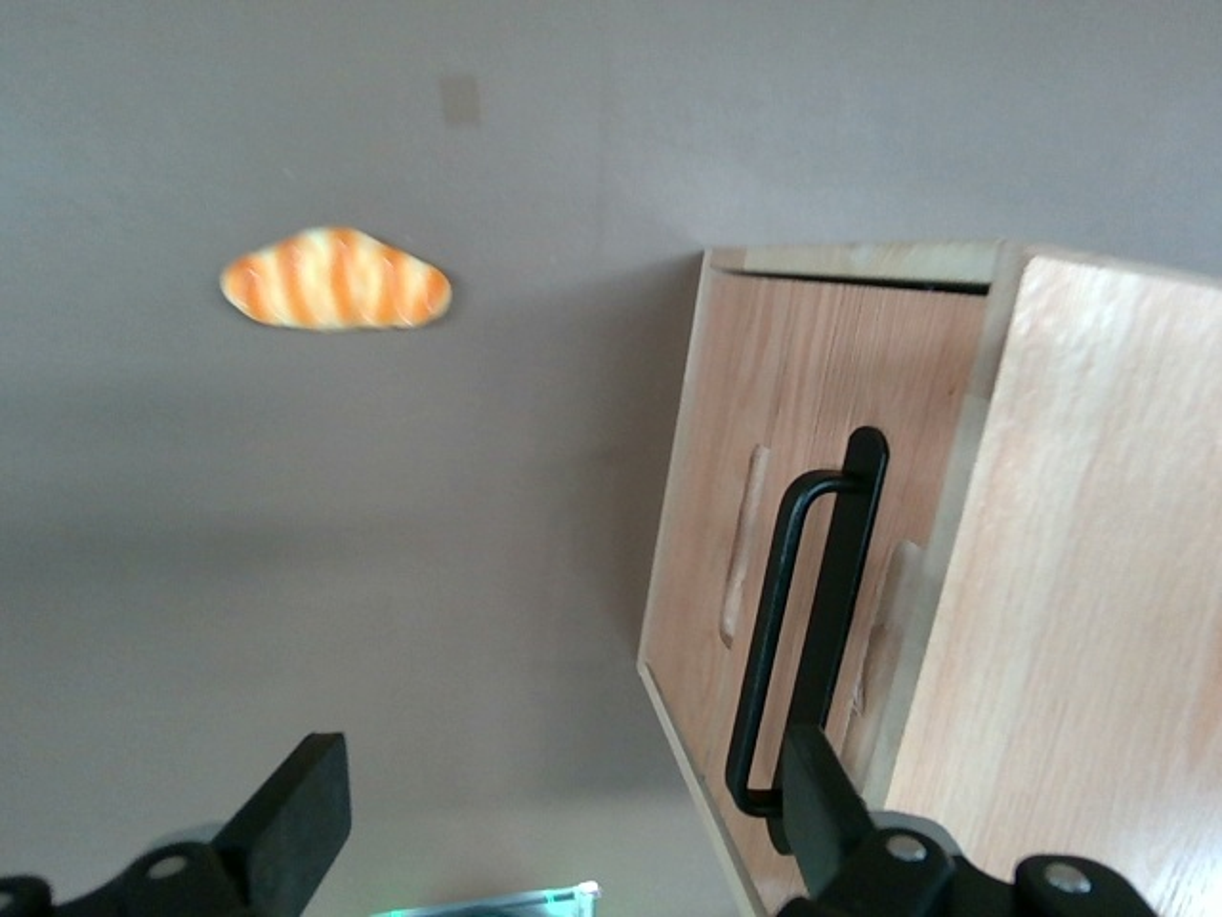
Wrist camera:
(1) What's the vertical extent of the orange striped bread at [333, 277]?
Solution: 0.036 m
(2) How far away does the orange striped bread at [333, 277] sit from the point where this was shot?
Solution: 0.456 m
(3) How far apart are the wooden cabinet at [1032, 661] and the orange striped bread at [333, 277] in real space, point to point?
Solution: 0.422 m
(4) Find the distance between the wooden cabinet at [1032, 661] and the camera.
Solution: 0.268 m
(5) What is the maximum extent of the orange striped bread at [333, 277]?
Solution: 0.135 m
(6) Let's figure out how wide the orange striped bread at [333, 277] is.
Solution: 0.062 m
